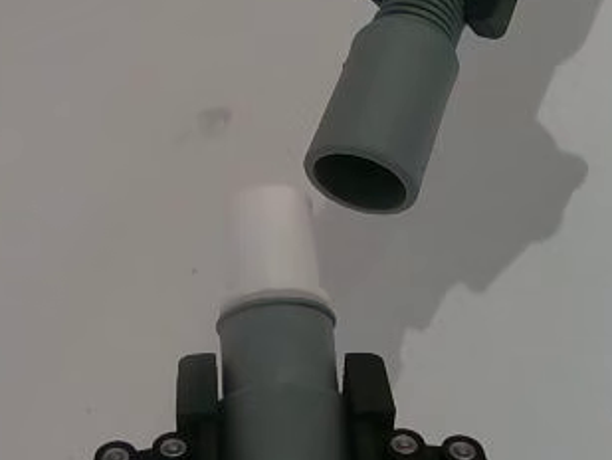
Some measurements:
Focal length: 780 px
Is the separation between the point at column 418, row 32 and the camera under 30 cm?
yes
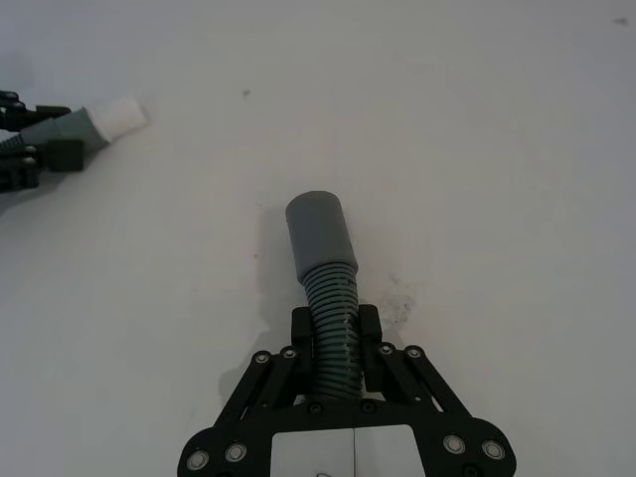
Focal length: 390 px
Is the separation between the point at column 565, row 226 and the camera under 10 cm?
no
